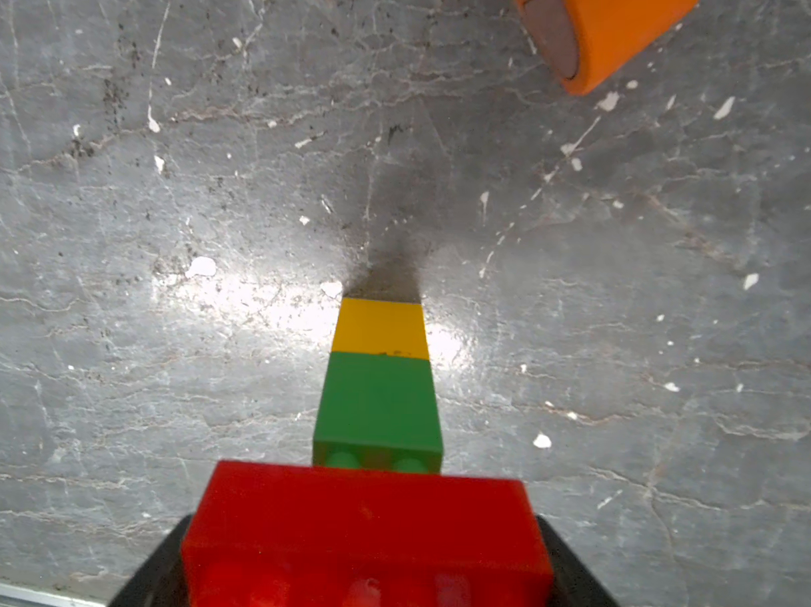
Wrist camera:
[request] Along the approach direction, how far is the yellow brick @ (379, 329) past the fingertips?
[A] 70 mm
[B] 520 mm
[C] 137 mm
[D] 267 mm
[reply] [A] 70 mm
[request] Determine the lateral and vertical displacement of the end effector required to align it with the yellow brick @ (379, 329) in the end effector's frame.
[reply] Right 3 mm and up 4 mm
[request] In the end effector's frame, what displacement reaches the small green brick @ (379, 412)?
[reply] Right 2 mm, up 5 mm and forward 30 mm
